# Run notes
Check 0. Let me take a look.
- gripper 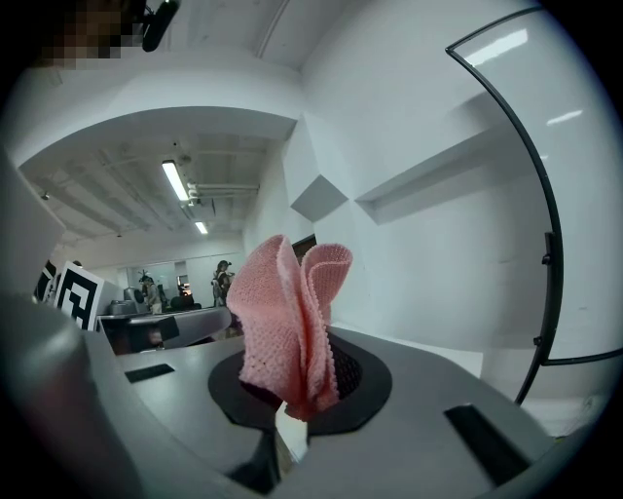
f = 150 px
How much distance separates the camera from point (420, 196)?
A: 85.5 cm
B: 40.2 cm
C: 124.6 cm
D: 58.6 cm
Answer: D
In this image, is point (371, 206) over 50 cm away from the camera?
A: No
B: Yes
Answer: B
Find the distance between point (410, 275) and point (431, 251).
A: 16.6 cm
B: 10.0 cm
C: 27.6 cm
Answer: A
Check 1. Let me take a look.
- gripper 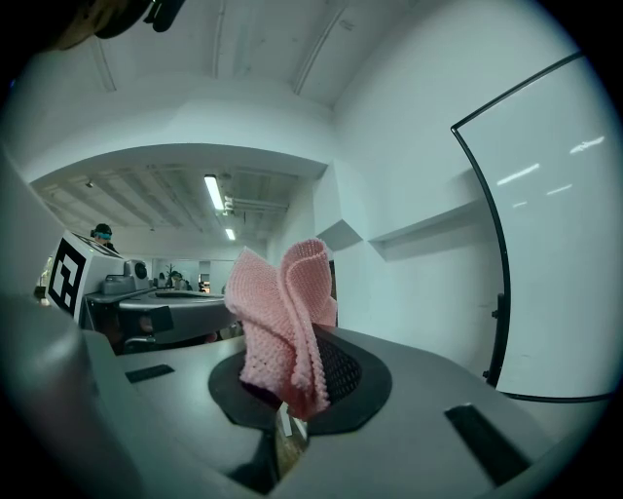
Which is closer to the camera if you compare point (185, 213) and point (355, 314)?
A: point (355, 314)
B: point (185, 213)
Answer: A
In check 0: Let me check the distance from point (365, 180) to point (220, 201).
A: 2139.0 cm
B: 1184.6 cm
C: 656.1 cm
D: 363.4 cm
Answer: D
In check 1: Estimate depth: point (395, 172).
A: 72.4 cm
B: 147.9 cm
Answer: A
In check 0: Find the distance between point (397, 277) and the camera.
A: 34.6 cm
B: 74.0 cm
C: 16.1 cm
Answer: B
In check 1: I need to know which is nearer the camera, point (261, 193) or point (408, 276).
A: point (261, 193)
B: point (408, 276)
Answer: B
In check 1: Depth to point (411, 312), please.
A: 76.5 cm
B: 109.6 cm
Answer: A
